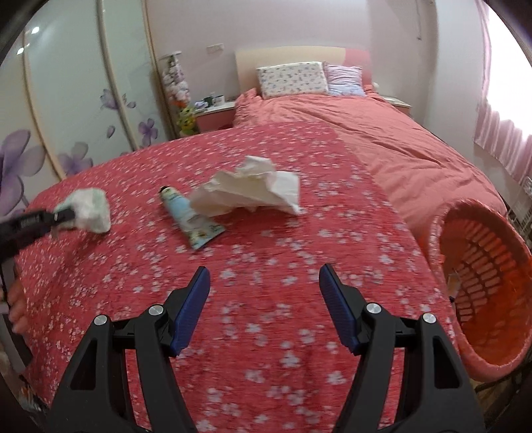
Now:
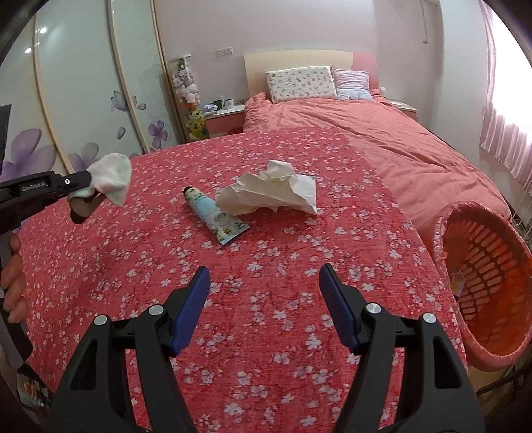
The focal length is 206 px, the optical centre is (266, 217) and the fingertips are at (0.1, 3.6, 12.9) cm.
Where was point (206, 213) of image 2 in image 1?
[180, 215]
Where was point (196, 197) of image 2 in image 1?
[171, 197]
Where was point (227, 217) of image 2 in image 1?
[202, 219]
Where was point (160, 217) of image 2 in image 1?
[137, 219]
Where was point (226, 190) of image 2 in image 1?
[199, 189]
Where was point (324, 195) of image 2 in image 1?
[308, 193]
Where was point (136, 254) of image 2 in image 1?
[112, 258]
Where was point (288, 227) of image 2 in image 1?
[267, 229]
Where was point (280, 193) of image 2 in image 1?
[257, 192]
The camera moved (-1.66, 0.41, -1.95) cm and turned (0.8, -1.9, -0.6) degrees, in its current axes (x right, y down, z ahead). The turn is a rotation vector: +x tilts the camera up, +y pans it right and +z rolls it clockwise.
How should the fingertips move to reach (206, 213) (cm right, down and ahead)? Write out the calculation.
Same point in image 1: (180, 215)
Lens distortion: too large to triangulate
Estimated depth ≈ 23.3 cm
Right of the camera ≈ -7.0 cm
Down from the camera ≈ -0.4 cm
Offset = (right, down, depth) − fingertips = (-7.0, -0.4, 23.3) − (0.1, 3.6, 12.9) = (-7.1, -4.0, 10.4) cm
Between the fingers? no
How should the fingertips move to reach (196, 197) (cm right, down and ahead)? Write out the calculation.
Same point in image 1: (171, 197)
Lens distortion: too large to triangulate
Estimated depth ≈ 25.1 cm
Right of the camera ≈ -9.0 cm
Down from the camera ≈ -2.6 cm
Offset = (right, down, depth) − fingertips = (-9.0, -2.6, 25.1) − (0.1, 3.6, 12.9) = (-9.1, -6.2, 12.2) cm
Between the fingers? no
